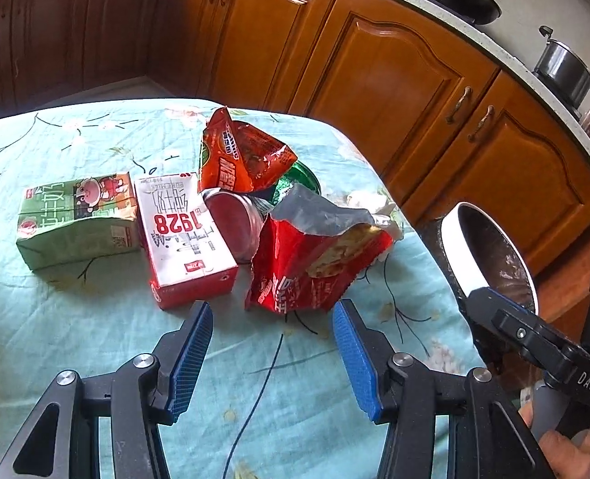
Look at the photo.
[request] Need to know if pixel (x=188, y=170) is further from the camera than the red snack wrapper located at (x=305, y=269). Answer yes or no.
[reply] yes
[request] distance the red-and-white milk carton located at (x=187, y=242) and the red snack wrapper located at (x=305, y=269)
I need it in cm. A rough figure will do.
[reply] 7 cm
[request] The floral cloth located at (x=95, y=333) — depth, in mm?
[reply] 134 mm
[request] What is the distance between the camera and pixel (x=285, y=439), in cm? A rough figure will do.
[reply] 14 cm
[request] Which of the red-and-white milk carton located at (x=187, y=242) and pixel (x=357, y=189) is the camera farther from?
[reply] pixel (x=357, y=189)
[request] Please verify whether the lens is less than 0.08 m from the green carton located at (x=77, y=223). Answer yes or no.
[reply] no
